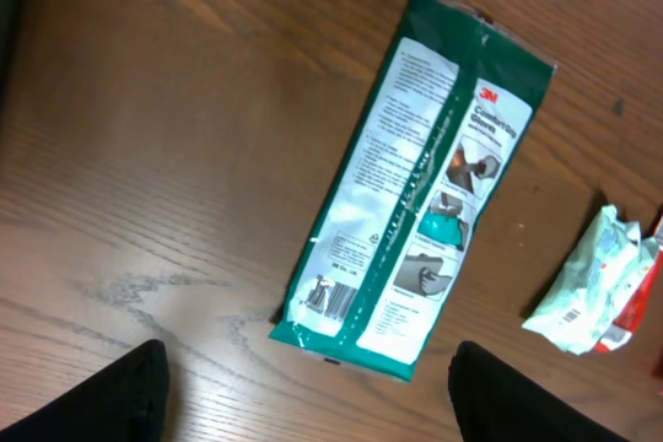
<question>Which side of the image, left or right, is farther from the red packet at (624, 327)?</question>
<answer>left</answer>
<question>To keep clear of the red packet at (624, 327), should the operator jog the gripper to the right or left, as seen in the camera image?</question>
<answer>left</answer>
